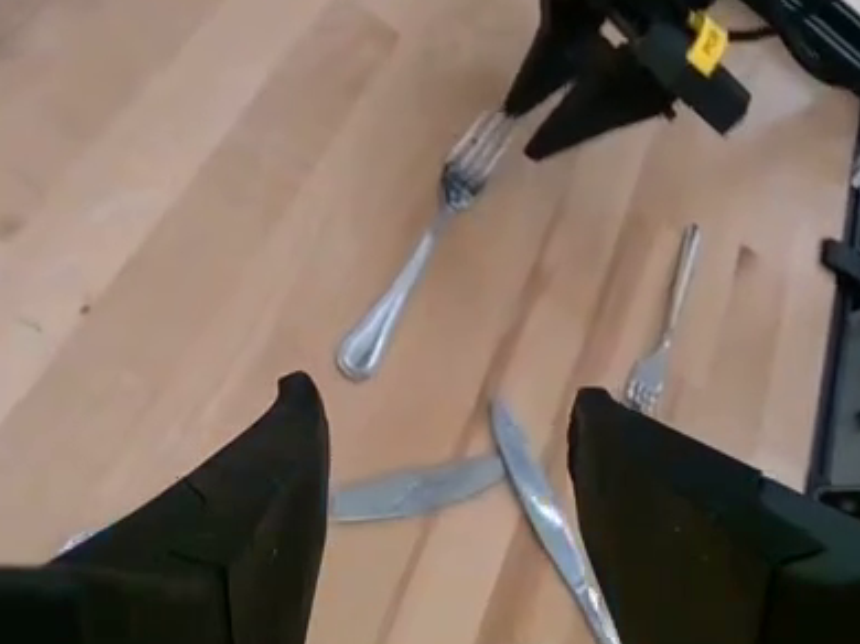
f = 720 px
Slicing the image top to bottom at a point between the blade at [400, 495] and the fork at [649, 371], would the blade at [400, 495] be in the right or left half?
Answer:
left
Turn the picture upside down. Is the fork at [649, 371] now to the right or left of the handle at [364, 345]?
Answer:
left
